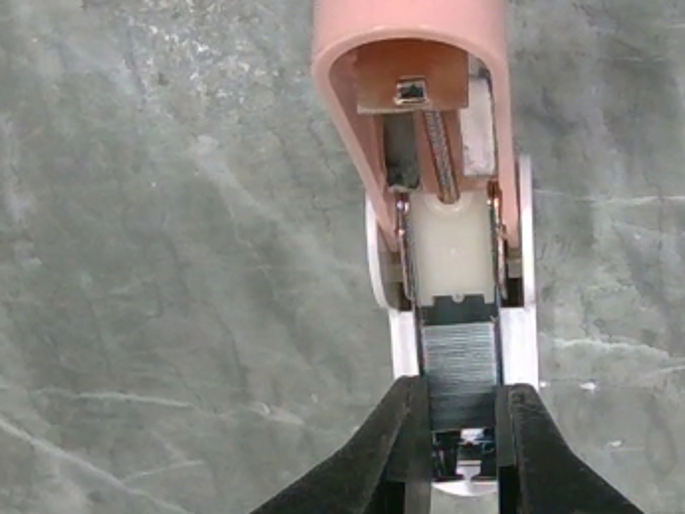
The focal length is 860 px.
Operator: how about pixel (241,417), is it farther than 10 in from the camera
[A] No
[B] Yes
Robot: A
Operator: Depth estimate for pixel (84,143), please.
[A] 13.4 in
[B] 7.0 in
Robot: B
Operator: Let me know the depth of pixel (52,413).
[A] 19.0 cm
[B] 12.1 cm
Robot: A
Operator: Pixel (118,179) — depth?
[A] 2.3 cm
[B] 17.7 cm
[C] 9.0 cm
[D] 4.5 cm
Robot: B
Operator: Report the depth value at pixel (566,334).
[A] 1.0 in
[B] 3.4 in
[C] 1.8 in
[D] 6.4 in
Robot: D
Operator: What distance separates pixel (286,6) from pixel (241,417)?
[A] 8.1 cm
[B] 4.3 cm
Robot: A
